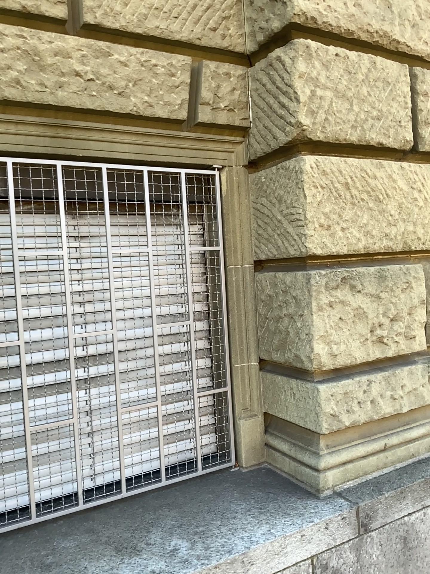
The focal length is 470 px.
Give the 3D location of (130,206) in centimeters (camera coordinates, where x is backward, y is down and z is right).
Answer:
(-230, -36, -41)

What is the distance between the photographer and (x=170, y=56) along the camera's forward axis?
2.16 meters

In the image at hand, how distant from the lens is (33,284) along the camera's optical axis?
207cm

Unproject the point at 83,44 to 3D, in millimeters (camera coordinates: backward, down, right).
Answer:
(-1959, -972, -541)

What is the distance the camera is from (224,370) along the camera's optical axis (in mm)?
2512

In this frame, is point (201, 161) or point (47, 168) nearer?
point (47, 168)

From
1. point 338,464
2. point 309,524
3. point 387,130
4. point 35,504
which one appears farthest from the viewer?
point 387,130

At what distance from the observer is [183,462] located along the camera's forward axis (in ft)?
7.82

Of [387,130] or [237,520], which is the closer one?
[237,520]

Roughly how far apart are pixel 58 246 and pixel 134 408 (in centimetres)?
86

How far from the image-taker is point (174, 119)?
7.22 ft

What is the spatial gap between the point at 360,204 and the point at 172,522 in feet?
5.29

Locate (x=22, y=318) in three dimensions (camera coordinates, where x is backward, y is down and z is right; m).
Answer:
(-2.05, 0.16, -0.83)

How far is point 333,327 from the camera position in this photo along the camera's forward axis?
83.6 inches

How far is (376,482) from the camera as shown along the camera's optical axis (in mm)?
2158

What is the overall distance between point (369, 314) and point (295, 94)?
41.1 inches

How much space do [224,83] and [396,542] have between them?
2.26m

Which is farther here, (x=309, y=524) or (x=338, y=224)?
(x=338, y=224)

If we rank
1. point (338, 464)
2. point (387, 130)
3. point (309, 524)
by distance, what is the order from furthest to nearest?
point (387, 130), point (338, 464), point (309, 524)

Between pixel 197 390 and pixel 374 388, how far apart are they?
867 millimetres

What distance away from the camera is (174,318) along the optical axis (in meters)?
2.41

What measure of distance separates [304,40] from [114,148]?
1.00m

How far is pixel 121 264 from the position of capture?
2293 millimetres
